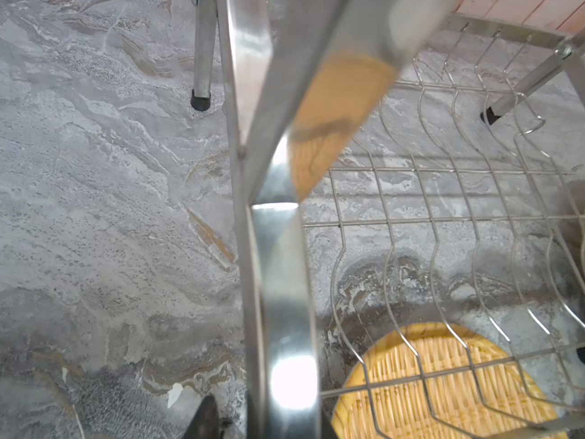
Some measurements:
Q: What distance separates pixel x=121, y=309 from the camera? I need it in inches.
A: 6.9 in
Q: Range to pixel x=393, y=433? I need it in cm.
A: 18.8 cm
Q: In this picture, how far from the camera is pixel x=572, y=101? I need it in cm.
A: 43.6 cm
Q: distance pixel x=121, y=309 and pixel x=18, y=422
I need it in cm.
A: 7.1 cm
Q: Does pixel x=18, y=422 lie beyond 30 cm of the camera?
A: no
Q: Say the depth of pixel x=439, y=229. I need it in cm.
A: 28.4 cm
